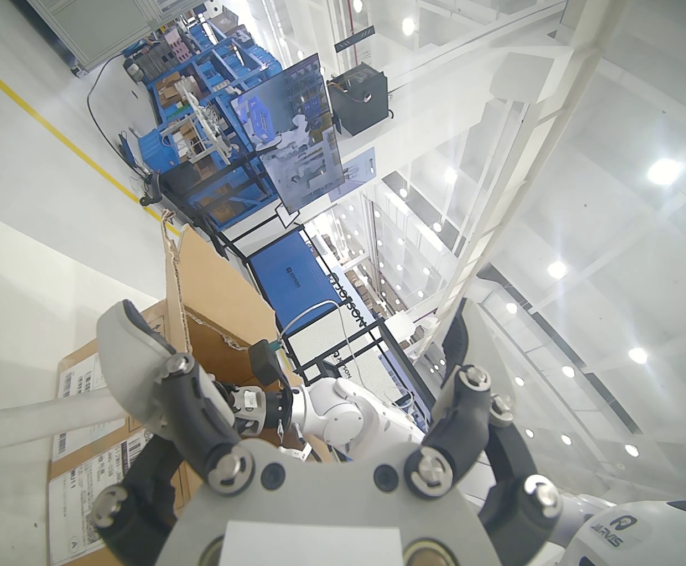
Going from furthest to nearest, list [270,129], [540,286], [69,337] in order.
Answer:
[540,286], [270,129], [69,337]

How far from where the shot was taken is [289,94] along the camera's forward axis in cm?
205.1

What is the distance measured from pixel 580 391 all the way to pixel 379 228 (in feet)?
17.565

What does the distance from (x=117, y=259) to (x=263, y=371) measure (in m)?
1.685

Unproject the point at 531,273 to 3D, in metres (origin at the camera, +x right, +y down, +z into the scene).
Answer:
(3.329, -0.177, 4.706)

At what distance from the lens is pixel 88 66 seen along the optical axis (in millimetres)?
1755

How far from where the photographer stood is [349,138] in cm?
313.0

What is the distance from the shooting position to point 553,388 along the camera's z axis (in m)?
5.294

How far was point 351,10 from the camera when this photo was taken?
4.312 m

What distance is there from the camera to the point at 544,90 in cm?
233.4

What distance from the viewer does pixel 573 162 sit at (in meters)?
3.387

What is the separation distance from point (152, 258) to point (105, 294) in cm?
171.3

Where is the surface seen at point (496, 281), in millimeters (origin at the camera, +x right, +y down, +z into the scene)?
(3215, -23, 5616)

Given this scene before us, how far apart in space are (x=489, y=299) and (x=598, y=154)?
3383 mm

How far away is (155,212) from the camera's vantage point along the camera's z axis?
86.70 inches

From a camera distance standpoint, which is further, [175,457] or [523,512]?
[175,457]

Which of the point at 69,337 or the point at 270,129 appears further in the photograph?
the point at 270,129

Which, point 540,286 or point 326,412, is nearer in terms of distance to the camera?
point 326,412

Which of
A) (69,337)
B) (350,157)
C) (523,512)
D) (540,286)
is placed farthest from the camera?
(540,286)

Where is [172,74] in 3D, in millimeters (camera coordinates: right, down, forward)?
(-2652, -3273, 3875)

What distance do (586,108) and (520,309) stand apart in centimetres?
357.8

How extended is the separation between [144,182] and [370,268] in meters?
6.303

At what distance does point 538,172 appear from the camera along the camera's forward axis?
3653 mm
